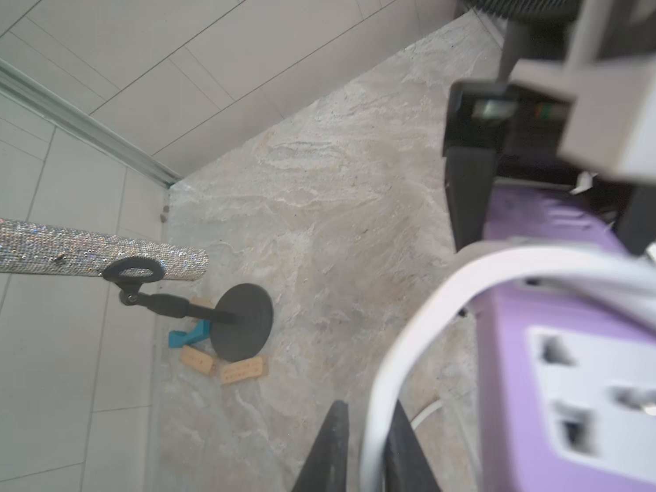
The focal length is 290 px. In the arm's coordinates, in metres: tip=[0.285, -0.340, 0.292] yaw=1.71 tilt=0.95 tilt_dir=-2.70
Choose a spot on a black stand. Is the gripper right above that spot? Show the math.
Black stand: pixel (239, 317)
Spot straight below the gripper: (464, 387)
Gap right in the image ≈ -0.322 m
Gap up in the image ≈ 0.094 m
Image right, in the arm's axes = (cos(yaw), sin(yaw)) = (cos(1.71), sin(1.71)) = (-0.139, 0.990)
Image up, in the arm's axes = (-sin(yaw), cos(yaw)) = (-0.990, -0.139)
Move = gap right × image right + gap up × image up = -0.322 × (-0.139, 0.990) + 0.094 × (-0.990, -0.139) = (-0.048, -0.332) m
Goal = tip + move = (0.285, -0.340) + (-0.048, -0.332) = (0.237, -0.672) m
Distance to move = √((-0.048)² + (-0.332)²) = 0.335 m
Lined up (within 0.02 m)? 0.335 ≥ 0.02, so no
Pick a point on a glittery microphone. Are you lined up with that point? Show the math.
Glittery microphone: pixel (45, 243)
Spot straight below the gripper: (464, 387)
Gap right in the image ≈ -0.287 m
Gap up in the image ≈ 0.105 m
Image right, in the arm's axes = (cos(yaw), sin(yaw)) = (cos(1.71), sin(1.71)) = (-0.139, 0.990)
Image up, in the arm's axes = (-sin(yaw), cos(yaw)) = (-0.990, -0.139)
Move = gap right × image right + gap up × image up = -0.287 × (-0.139, 0.990) + 0.105 × (-0.990, -0.139) = (-0.064, -0.299) m
Goal = tip + move = (0.285, -0.340) + (-0.064, -0.299) = (0.221, -0.639) m
Distance to move = √((-0.064)² + (-0.299)²) = 0.306 m
Lined up (within 0.02 m)? 0.306 ≥ 0.02, so no
